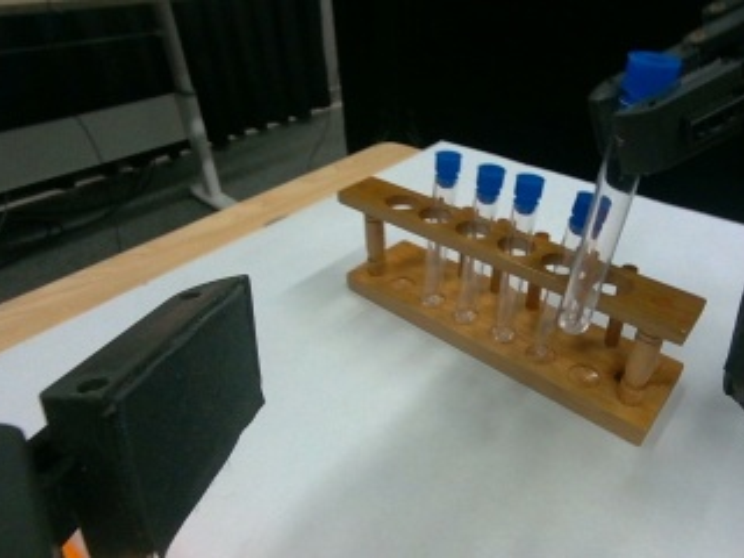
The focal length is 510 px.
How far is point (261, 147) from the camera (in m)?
2.302
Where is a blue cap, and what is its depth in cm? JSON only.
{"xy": [652, 75], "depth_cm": 16.3}
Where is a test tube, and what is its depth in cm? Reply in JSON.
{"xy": [489, 170], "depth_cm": 29.1}
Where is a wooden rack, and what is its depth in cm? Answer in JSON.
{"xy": [610, 377], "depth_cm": 30.9}
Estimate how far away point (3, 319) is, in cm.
39.8
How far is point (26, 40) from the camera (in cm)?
150.5
